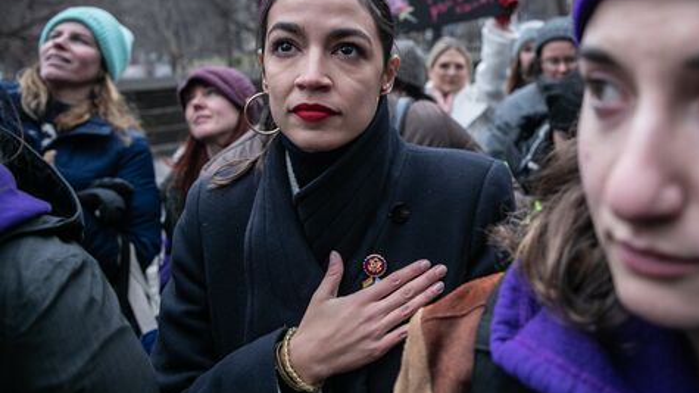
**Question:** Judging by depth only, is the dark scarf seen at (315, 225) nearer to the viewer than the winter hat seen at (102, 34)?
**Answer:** yes

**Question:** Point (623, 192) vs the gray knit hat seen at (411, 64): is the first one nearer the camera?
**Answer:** yes

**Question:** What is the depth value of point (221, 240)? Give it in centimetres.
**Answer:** 146.8 centimetres

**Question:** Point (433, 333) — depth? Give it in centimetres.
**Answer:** 118.7 centimetres

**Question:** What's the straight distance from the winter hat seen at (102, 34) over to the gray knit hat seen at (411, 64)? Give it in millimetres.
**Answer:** 753 millimetres

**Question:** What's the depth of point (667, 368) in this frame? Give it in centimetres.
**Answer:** 110.5 centimetres

